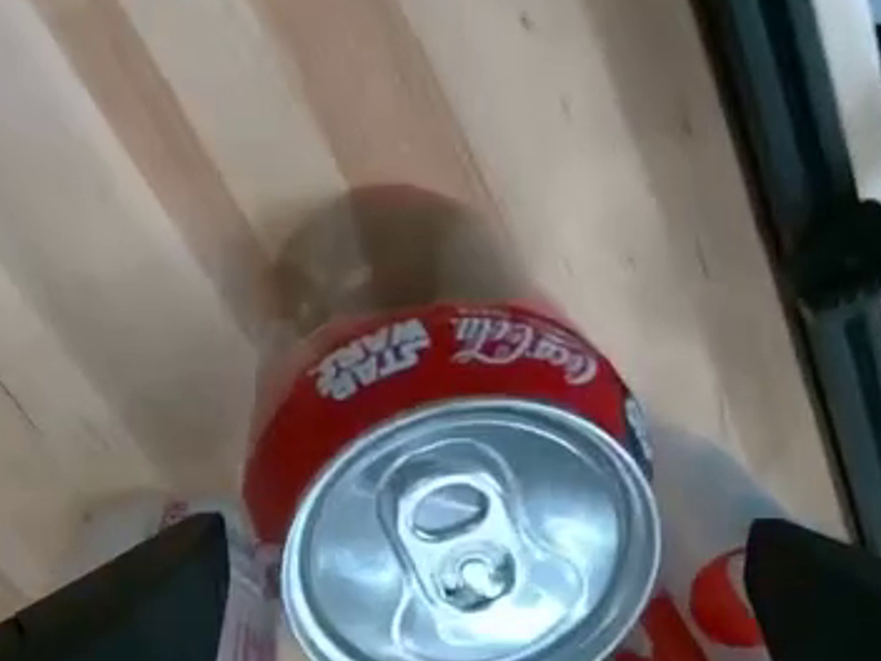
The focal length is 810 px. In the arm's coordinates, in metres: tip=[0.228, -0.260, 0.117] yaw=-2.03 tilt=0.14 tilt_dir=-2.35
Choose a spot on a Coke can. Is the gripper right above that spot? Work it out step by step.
Coke can: pixel (446, 479)
Going straight down, the gripper lands at: (486, 486)
Gap right in the image ≈ -0.005 m
Gap up in the image ≈ 0.002 m
Image right, in the arm's axes = (cos(yaw), sin(yaw)) = (cos(-2.03), sin(-2.03)) = (-0.443, -0.896)
Image up, in the arm's axes = (-sin(yaw), cos(yaw)) = (0.896, -0.443)
Move = gap right × image right + gap up × image up = -0.005 × (-0.443, -0.896) + 0.002 × (0.896, -0.443) = (0.004, 0.004) m
Goal = tip + move = (0.228, -0.260) + (0.004, 0.004) = (0.232, -0.256) m
Distance to move = √(0.004² + 0.004²) = 0.006 m
Lined up (within 0.02 m)? 0.006 < 0.02, so yes
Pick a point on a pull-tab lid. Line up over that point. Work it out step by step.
Pull-tab lid: pixel (474, 537)
Going straight down, the gripper lands at: (486, 486)
Gap right in the image ≈ -0.001 m
Gap up in the image ≈ -0.009 m
Image right, in the arm's axes = (cos(yaw), sin(yaw)) = (cos(-2.03), sin(-2.03)) = (-0.443, -0.896)
Image up, in the arm's axes = (-sin(yaw), cos(yaw)) = (0.896, -0.443)
Move = gap right × image right + gap up × image up = -0.001 × (-0.443, -0.896) + (-0.009) × (0.896, -0.443) = (-0.008, 0.005) m
Goal = tip + move = (0.228, -0.260) + (-0.008, 0.005) = (0.220, -0.255) m
Distance to move = √((-0.008)² + 0.005²) = 0.009 m
Lined up before the move (within 0.02 m)? 0.009 < 0.02, so yes
